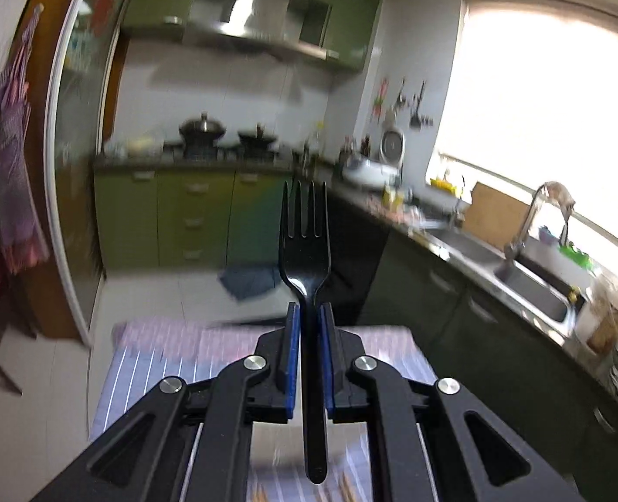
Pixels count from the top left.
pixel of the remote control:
not in this picture
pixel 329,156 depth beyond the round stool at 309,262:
no round stool in view
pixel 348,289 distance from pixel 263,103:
1.58 m
